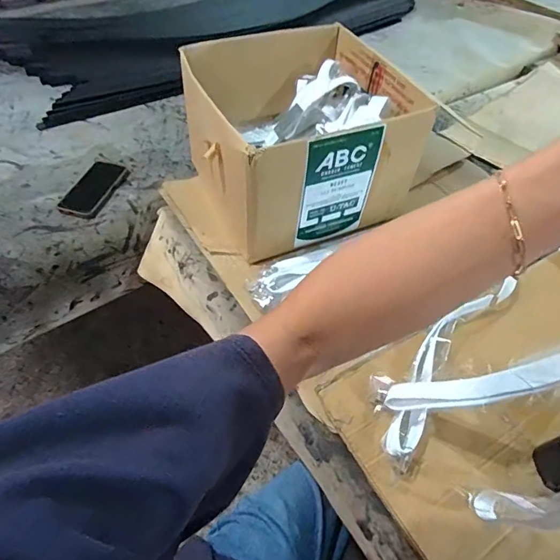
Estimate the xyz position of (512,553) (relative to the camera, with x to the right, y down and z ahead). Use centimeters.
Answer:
(28.0, 32.9, 51.7)

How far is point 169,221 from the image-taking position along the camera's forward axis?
0.84 m

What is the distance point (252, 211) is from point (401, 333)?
1.524ft

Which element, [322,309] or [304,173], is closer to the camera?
[322,309]

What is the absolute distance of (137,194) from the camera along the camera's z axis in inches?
35.53

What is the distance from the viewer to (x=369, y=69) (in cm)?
84.3

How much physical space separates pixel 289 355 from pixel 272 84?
789mm

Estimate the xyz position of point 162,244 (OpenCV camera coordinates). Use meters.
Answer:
(-0.232, -0.069, 0.851)

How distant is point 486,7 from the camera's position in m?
1.56

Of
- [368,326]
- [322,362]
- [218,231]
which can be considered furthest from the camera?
[218,231]

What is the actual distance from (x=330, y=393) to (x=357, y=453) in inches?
3.40

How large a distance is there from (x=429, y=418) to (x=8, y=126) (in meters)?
1.12

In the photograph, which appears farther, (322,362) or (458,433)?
(458,433)

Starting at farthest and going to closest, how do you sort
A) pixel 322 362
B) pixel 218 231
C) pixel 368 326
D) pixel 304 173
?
pixel 218 231 > pixel 304 173 > pixel 322 362 > pixel 368 326

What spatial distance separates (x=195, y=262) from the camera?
78.8cm

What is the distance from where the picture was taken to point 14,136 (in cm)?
101.5

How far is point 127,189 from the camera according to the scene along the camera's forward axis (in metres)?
0.91

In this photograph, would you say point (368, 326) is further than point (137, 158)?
No

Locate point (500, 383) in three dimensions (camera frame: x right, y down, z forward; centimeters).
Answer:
(24.4, 11.5, 47.6)

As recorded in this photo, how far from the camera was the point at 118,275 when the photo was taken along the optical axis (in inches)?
35.88

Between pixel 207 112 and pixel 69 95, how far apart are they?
64.3 centimetres

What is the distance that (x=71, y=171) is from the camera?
3.082 ft

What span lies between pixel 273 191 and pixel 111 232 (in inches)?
14.81
